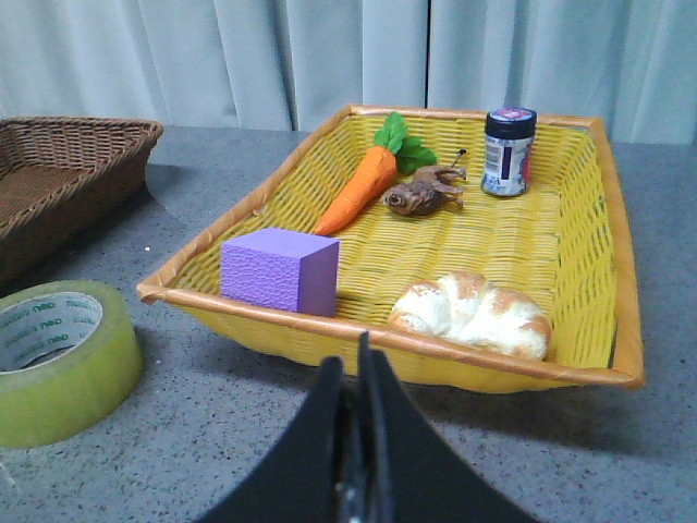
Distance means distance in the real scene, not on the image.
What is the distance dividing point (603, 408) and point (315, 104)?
1.849ft

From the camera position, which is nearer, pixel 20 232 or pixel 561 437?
pixel 561 437

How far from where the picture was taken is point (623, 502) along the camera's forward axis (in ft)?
0.912

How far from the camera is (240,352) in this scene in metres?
0.395

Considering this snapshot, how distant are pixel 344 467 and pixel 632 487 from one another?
10.43 inches

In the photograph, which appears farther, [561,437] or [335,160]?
[335,160]

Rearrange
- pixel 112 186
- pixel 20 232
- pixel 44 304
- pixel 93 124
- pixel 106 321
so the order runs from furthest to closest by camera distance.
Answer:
1. pixel 93 124
2. pixel 112 186
3. pixel 20 232
4. pixel 44 304
5. pixel 106 321

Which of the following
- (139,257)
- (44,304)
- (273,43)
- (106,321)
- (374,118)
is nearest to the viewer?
(106,321)

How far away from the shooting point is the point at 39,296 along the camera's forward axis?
382 millimetres

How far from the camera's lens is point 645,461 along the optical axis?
0.977ft

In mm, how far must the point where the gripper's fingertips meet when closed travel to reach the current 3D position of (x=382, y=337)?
174

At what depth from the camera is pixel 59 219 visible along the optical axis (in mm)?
494

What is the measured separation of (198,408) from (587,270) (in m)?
0.281

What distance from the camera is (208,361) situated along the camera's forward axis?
1.276 ft

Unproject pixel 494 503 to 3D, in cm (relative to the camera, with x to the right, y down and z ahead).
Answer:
(1.7, 3.0, 6.4)

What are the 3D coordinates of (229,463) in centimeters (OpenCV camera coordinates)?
(-7.2, 12.5, 31.3)

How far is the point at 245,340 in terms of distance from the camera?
1.145ft

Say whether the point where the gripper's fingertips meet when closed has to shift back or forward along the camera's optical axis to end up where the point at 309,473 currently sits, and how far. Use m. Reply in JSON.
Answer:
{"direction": "back", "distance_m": 0.045}

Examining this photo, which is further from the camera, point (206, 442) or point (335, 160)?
point (335, 160)

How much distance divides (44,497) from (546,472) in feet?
0.920

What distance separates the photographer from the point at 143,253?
52.7cm

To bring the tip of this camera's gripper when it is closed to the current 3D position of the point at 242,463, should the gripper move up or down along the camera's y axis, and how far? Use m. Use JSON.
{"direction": "down", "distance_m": 0.092}

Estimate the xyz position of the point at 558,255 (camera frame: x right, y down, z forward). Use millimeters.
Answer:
(175, 5, 456)

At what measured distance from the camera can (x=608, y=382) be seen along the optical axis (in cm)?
26.2

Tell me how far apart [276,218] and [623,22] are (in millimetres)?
466

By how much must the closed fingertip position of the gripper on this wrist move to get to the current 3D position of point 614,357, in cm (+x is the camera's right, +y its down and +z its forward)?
(13.4, 2.3, 15.8)

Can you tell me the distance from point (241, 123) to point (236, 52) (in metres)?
0.106
